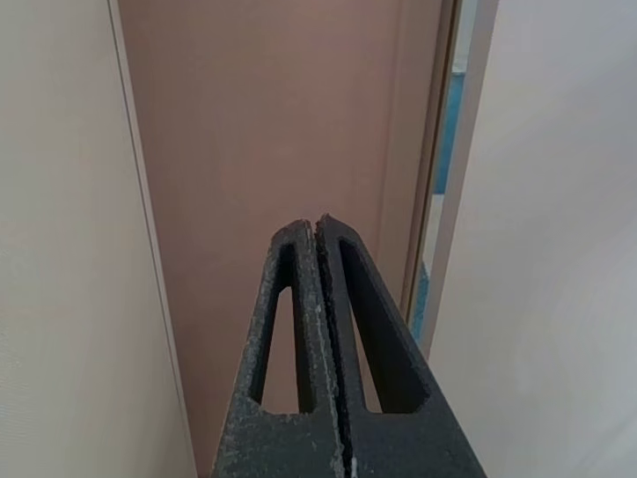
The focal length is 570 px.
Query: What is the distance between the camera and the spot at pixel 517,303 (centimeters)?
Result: Roughly 62.6 centimetres from the viewpoint.
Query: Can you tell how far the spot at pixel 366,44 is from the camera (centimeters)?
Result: About 56.7 centimetres.
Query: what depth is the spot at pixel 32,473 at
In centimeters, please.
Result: I'd estimate 30.9 centimetres.
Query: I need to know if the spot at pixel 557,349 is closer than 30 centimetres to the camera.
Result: No.
